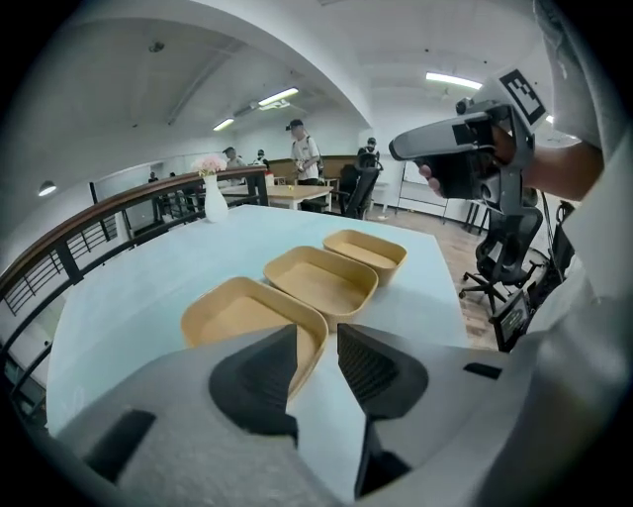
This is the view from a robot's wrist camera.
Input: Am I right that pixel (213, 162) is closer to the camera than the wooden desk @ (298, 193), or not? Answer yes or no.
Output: yes
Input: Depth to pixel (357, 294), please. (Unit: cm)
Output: 23.5cm
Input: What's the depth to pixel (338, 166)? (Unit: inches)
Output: 159.9in
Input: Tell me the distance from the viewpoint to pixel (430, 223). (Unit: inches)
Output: 121.2in
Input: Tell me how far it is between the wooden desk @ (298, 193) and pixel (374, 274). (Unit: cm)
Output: 125.9cm
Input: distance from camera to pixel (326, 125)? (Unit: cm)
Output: 366.9cm
